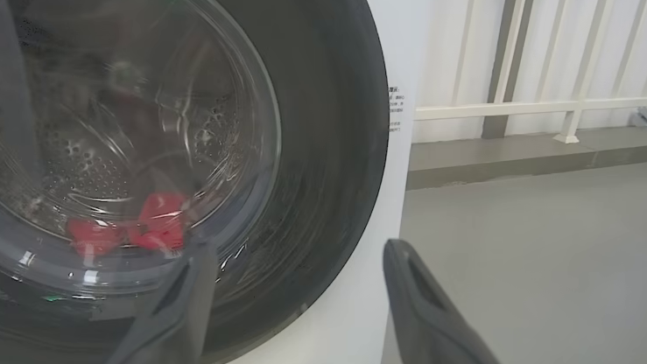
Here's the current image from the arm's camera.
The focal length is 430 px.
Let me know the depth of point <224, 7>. 323 mm from the camera.
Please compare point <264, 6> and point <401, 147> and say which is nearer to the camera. Looks like point <264, 6>.
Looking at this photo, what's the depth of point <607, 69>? Depth: 1698 mm.
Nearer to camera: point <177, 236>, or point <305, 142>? Looks like point <305, 142>.
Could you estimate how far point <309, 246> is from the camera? The camera is 413 mm from point <309, 246>.
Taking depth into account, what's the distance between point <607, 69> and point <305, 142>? Estimated: 1771 mm.
